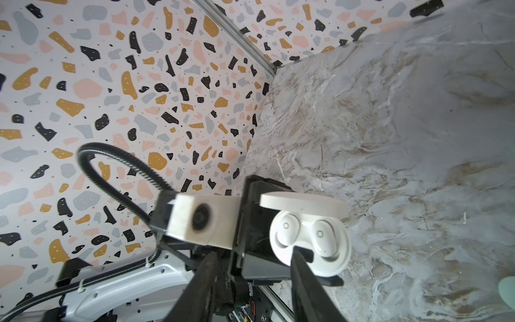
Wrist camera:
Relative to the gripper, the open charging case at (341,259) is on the right.
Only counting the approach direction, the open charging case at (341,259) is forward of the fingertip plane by 1.5 cm.
